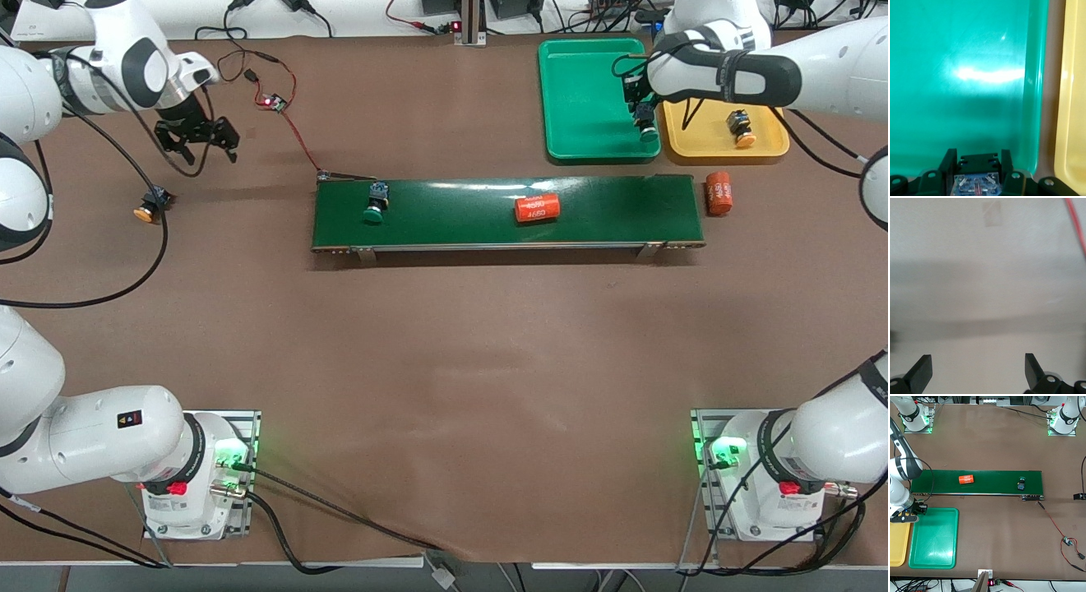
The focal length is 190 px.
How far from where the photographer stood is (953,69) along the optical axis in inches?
10.31

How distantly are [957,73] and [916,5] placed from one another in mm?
109

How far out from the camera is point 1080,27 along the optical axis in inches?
9.84

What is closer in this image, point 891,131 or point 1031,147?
point 1031,147

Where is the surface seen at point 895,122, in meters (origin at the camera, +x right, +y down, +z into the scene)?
(-0.130, 0.034, 0.270)

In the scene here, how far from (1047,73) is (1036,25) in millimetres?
65

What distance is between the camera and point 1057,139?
0.768 ft

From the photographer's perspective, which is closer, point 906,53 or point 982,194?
point 982,194

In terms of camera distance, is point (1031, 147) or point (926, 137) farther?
point (926, 137)

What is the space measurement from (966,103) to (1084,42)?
0.18 m

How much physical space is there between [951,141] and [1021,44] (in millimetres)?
165

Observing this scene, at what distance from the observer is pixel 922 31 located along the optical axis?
26.0 centimetres

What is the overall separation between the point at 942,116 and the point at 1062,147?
0.532 ft

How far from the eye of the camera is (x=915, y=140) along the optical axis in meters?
0.27

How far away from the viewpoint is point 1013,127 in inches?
10.31

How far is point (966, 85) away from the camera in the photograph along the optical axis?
10.33 inches

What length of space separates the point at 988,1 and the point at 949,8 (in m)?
0.05

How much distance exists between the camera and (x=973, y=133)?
0.27m

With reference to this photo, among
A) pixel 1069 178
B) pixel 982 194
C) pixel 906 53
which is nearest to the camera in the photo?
pixel 982 194

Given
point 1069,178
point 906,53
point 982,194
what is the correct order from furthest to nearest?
point 906,53, point 1069,178, point 982,194

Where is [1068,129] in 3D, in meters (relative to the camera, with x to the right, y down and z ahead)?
(0.099, 0.038, 0.234)

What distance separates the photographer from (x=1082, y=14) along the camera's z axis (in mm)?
249

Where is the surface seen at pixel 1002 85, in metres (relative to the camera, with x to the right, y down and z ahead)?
(0.020, -0.017, 0.260)
